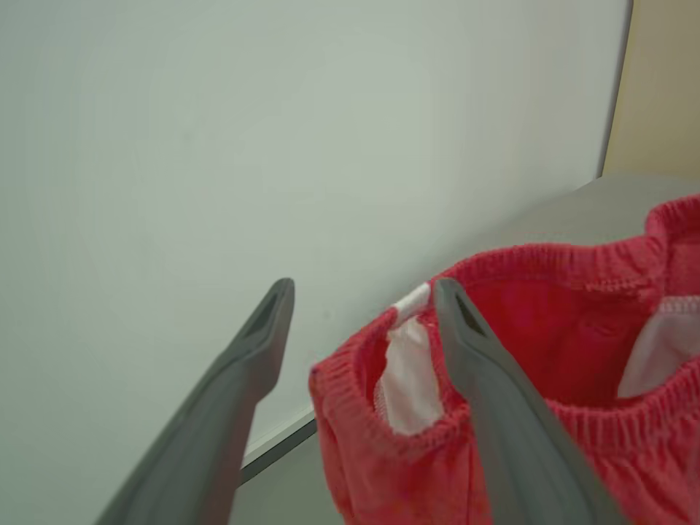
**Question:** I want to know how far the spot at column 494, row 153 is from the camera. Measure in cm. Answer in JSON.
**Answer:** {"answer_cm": 86.4}

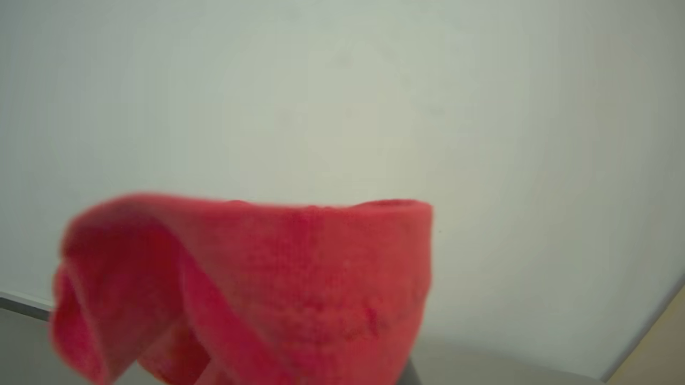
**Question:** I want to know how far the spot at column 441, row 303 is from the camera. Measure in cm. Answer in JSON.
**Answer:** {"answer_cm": 68.0}

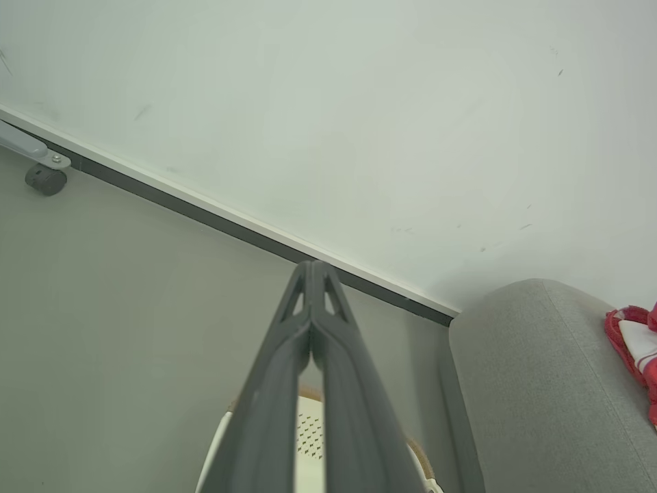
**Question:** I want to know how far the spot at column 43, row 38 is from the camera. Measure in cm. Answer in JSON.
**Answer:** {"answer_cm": 51.3}

